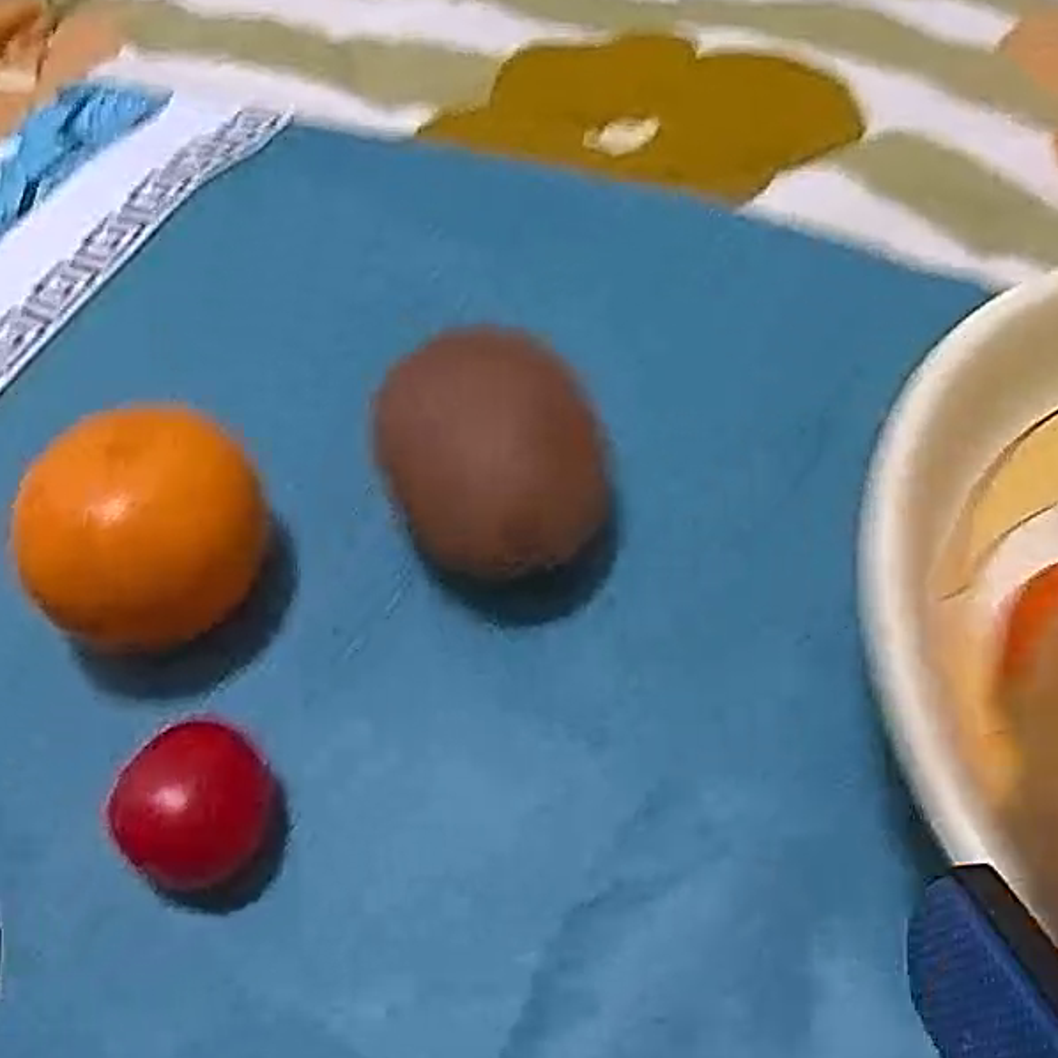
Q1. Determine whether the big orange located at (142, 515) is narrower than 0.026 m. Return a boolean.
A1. False

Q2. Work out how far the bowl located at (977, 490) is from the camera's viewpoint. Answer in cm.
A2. 21.7 cm.

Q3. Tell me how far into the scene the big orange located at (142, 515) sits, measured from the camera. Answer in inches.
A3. 8.5 in.

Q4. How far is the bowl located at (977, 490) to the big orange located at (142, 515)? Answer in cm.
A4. 17.9 cm.

